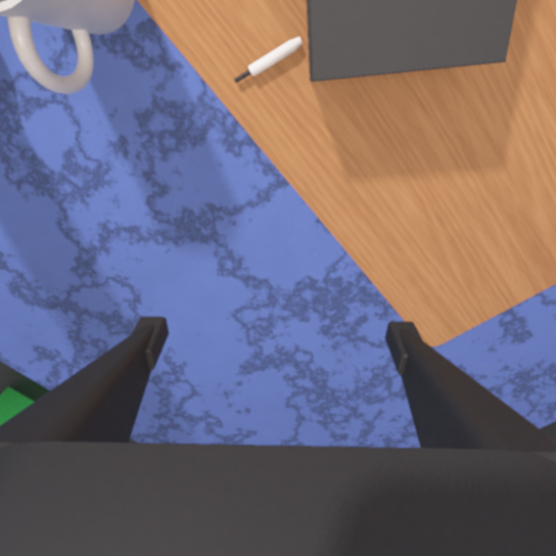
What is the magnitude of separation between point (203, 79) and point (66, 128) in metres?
0.126

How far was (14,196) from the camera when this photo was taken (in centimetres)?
33.5

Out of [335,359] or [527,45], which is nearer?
[527,45]

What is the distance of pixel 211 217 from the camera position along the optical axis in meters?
0.336

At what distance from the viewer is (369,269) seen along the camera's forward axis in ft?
1.160

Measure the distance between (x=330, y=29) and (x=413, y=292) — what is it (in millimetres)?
245

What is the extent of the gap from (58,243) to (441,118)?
1.202ft

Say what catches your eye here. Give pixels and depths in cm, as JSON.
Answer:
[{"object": "plug", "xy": [271, 58], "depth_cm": 26.4}]

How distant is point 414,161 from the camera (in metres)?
0.302

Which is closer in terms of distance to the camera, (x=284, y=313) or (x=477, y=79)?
(x=477, y=79)

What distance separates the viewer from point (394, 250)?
343 mm

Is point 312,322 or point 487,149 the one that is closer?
point 487,149

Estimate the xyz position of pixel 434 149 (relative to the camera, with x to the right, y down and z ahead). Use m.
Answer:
(0.130, -0.106, 0.297)

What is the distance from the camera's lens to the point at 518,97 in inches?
10.84

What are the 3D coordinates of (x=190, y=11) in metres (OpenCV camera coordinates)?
(-0.063, -0.191, 0.259)

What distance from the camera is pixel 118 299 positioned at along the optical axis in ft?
1.271

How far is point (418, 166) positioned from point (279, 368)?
26.4 centimetres

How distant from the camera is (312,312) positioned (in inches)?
15.10
